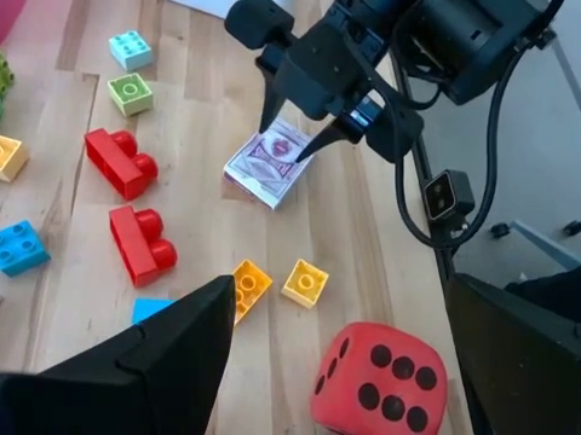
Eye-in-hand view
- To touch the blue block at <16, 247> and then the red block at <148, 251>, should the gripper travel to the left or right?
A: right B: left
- A
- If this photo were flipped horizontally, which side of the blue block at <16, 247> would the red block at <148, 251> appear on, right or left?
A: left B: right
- A
